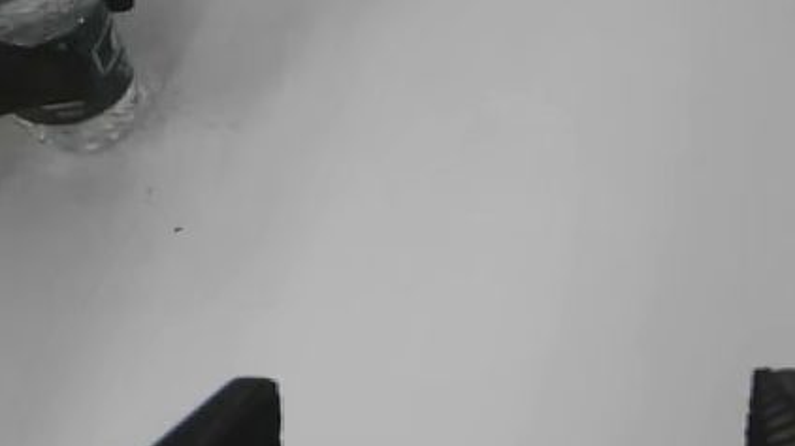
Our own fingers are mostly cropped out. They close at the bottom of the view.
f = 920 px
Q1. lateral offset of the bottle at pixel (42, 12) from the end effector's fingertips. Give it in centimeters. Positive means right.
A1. -19

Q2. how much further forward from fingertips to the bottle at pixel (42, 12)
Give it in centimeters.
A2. 30

